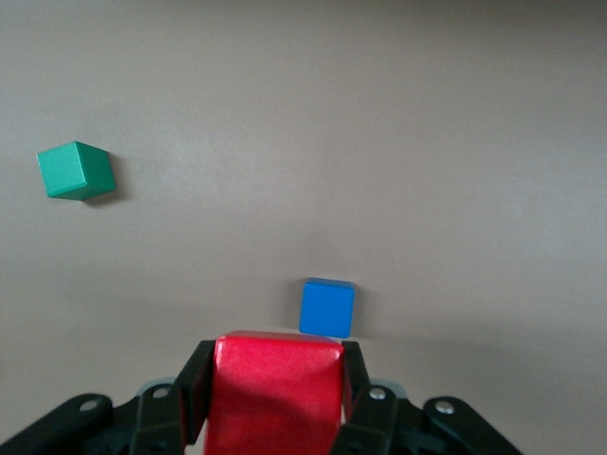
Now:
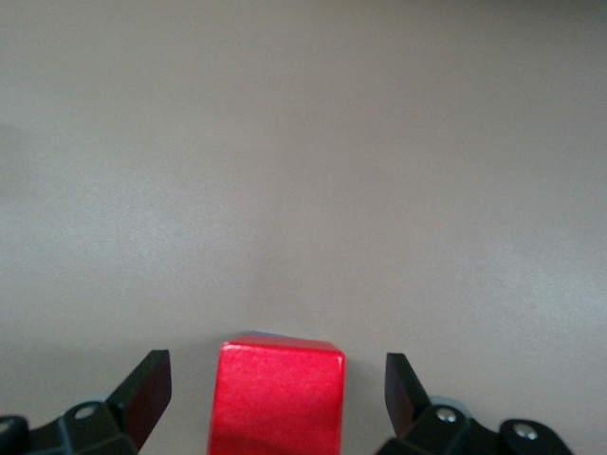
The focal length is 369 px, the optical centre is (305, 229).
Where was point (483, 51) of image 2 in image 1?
[465, 66]
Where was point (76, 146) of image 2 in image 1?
[190, 169]
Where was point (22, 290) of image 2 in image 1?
[178, 260]
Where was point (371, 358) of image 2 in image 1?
[382, 290]
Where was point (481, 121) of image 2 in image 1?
[460, 126]
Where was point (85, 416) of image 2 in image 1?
on the gripper
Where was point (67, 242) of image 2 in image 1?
[197, 231]
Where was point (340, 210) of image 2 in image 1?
[360, 199]
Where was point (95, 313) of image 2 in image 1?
[220, 271]
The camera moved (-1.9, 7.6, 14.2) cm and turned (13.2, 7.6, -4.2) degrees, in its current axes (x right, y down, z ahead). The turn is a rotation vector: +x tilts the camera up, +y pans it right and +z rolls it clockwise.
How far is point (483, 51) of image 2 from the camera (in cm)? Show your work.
Match in image 1: (465, 66)
Lens distortion: small
With the camera's turn undone = (465, 66) rotated by (-13.2, -7.6, 4.2) degrees = (409, 174)
Shift in y = 174 - 51 = 123 px
Pixels from centre = 174 - 229 = -55 px
Depth = (focal length × move down - pixels from centre × move ahead) / shift = (369 × 7.6 - (-55) × 14.2) / 123 = (2804.4 - (-781)) / 123 = 3585.4 / 123 = 29.1 cm
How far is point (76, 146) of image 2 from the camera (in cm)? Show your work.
Match in image 1: (190, 169)
Lens distortion: small
With the camera's turn undone = (190, 169) rotated by (-13.2, -7.6, 4.2) degrees = (137, 243)
Shift in y = 243 - 146 = 97 px
Pixels from centre = 243 - 229 = 14 px
Depth = (focal length × move down - pixels from centre × move ahead) / shift = (369 × 7.6 - 14 × 14.2) / 97 = (2804.4 - 198.8) / 97 = 2605.6 / 97 = 26.9 cm
